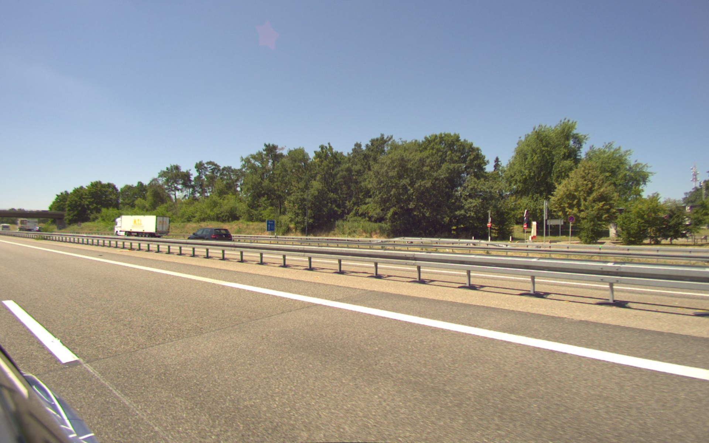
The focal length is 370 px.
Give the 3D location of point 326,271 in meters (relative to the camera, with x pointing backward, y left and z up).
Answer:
(-11.00, 0.68, -1.49)

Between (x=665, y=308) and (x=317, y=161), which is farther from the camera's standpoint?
(x=317, y=161)

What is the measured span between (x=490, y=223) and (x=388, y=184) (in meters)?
15.4

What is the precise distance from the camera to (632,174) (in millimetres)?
59091

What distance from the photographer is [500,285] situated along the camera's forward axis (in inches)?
336

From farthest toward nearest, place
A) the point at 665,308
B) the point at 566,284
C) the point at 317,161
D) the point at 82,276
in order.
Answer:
the point at 317,161 > the point at 82,276 > the point at 566,284 > the point at 665,308

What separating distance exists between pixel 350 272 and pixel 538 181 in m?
62.0

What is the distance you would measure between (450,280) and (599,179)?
3754cm

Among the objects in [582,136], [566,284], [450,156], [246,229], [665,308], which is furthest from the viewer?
[246,229]

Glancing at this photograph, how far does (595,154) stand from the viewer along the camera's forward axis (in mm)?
57474

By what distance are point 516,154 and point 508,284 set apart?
2578 inches

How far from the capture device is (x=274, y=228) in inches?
2380

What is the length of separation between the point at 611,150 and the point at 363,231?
44451 mm

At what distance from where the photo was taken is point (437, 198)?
5518 centimetres

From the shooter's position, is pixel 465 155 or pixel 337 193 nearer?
pixel 465 155

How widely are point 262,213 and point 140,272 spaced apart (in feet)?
198

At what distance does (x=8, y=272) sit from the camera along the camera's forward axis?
11.5 meters

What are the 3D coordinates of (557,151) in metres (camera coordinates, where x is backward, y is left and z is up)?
(-59.38, -33.60, 10.84)

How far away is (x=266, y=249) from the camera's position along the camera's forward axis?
12.7 meters

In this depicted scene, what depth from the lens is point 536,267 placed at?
7.11 meters

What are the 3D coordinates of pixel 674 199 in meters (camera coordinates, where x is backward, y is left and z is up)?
(-32.48, -28.67, 1.75)

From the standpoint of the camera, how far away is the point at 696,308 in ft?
19.7

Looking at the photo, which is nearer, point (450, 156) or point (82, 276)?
point (82, 276)
